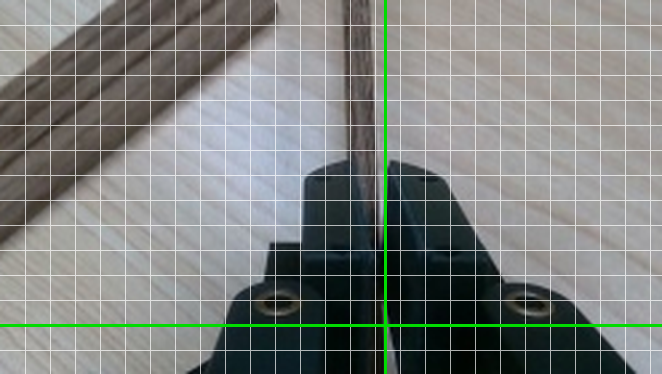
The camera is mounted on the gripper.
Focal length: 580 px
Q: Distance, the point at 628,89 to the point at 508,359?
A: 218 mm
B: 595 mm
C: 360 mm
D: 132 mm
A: D: 132 mm
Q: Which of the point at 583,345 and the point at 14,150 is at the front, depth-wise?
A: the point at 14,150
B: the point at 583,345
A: B: the point at 583,345
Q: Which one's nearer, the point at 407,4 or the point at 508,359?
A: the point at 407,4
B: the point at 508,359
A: B: the point at 508,359
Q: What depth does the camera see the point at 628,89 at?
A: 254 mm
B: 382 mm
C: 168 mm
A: C: 168 mm
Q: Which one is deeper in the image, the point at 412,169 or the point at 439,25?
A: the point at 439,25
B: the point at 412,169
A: A: the point at 439,25
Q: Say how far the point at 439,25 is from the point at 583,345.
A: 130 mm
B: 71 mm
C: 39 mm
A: A: 130 mm
